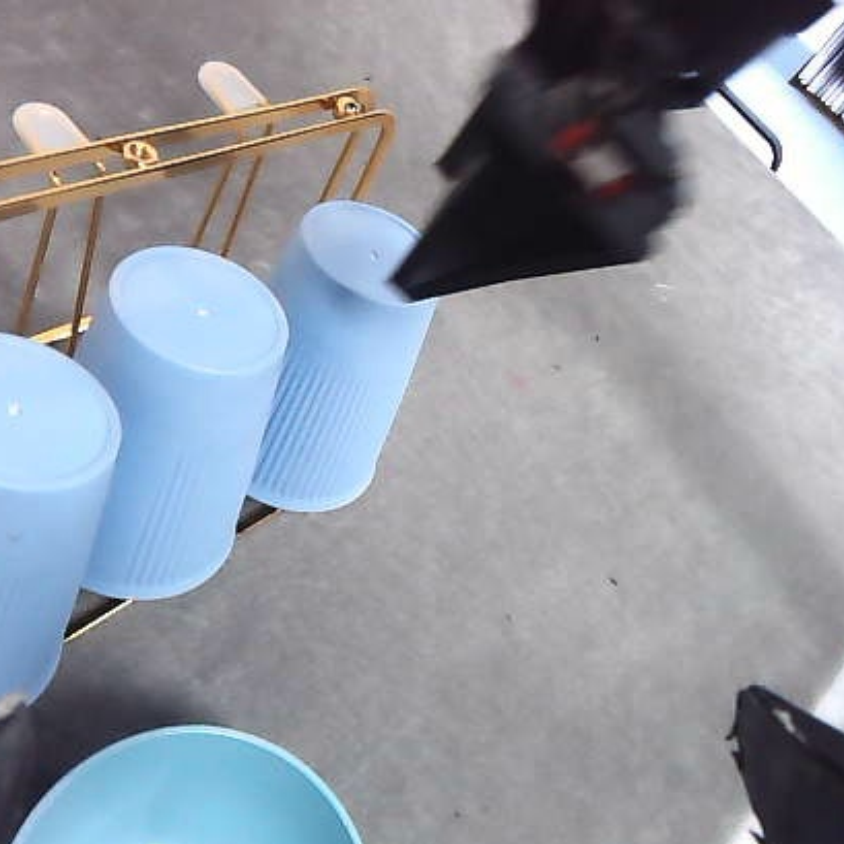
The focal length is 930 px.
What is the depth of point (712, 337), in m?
0.691
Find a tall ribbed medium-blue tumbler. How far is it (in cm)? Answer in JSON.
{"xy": [358, 331], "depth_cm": 33.9}
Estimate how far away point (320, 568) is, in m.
0.441
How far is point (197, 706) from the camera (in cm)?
38.2
